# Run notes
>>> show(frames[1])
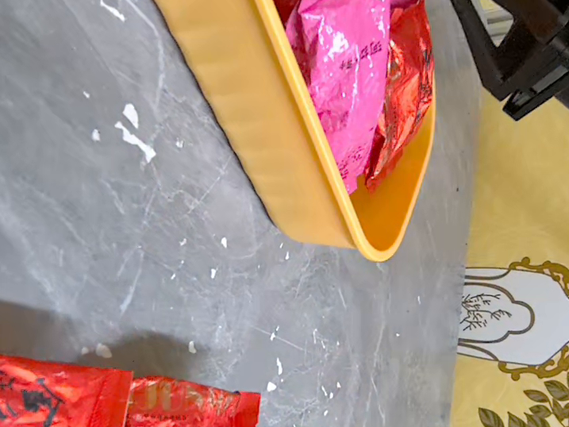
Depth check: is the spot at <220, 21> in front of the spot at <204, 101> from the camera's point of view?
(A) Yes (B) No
A
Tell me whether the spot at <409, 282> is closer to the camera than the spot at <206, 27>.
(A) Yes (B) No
B
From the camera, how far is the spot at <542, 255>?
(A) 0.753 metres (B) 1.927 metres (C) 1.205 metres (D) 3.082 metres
A
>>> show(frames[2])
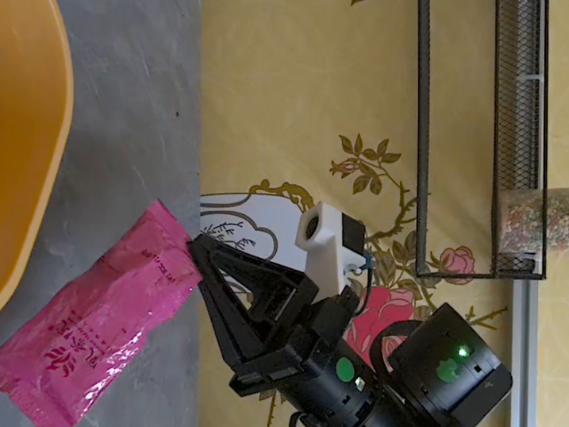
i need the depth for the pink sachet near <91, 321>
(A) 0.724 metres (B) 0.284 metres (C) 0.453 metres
B
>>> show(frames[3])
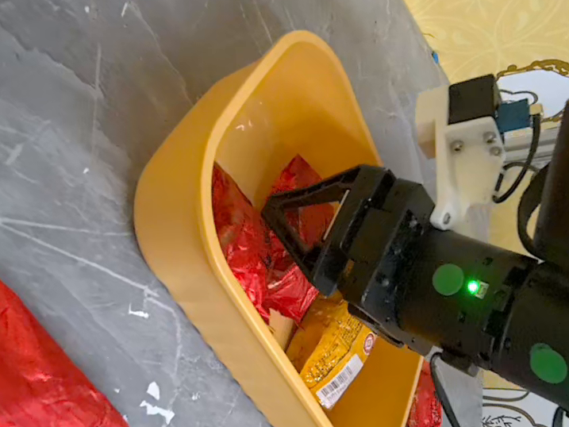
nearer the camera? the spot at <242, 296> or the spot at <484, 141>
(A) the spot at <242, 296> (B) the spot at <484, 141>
A
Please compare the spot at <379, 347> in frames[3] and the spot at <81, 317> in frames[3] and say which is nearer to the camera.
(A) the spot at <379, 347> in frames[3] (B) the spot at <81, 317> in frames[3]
B
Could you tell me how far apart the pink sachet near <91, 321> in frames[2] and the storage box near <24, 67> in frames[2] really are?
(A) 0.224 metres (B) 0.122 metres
B
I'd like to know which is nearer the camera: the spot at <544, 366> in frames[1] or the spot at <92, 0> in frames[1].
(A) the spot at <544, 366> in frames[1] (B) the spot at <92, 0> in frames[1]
B
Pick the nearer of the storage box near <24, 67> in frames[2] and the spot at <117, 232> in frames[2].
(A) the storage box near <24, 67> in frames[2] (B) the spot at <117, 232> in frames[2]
A
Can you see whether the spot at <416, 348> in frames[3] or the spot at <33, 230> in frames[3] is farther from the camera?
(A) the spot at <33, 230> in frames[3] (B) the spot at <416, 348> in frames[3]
B
